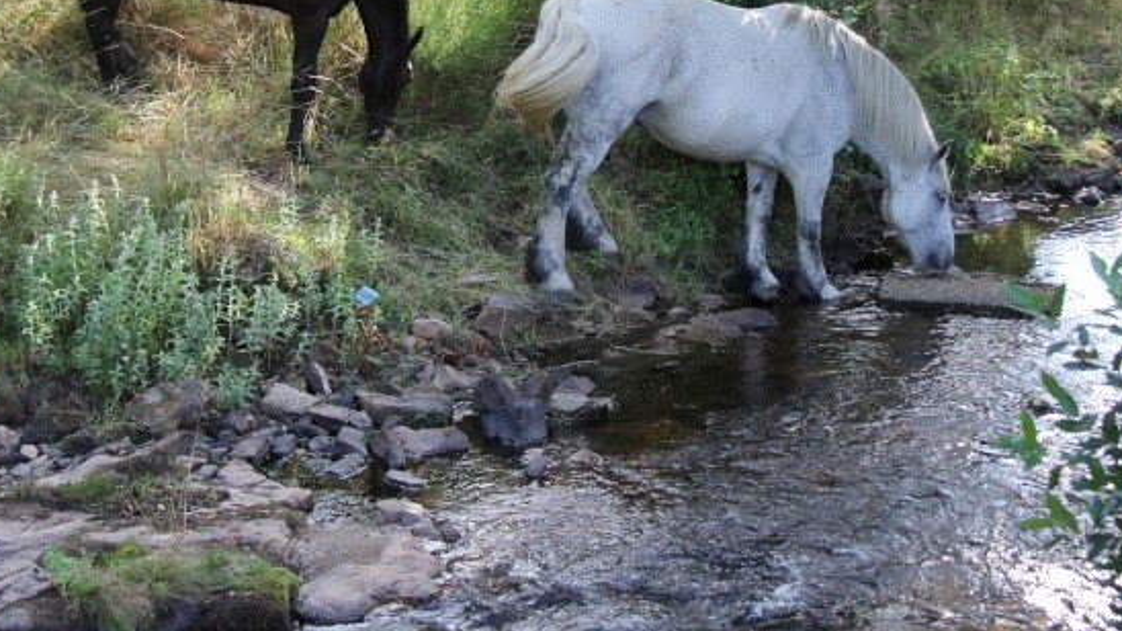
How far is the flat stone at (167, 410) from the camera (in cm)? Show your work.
Edges: (124, 415), (210, 391)
Physical size ≈ 38.6 cm
Size in the image = √((210 − 124)² + (415 − 391)²) = 89 px
Focal length ≈ 1510 px
Distance = focal length × physical size ÷ size in the image = 1510 × 38.6 ÷ 89 = 654.9 cm
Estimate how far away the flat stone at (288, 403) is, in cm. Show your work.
Edges: (263, 393), (310, 412)
Physical size ≈ 23.0 cm
Size in the image = √((310 − 263)² + (412 − 393)²) = 51 px
Distance = focal length × physical size ÷ size in the image = 1510 × 23.0 ÷ 51 = 681.0 cm
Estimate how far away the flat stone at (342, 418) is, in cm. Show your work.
Edges: (306, 411), (373, 428)
Physical size ≈ 30.4 cm
Size in the image = √((373 − 306)² + (428 − 411)²) = 69 px
Distance = focal length × physical size ÷ size in the image = 1510 × 30.4 ÷ 69 = 665.3 cm
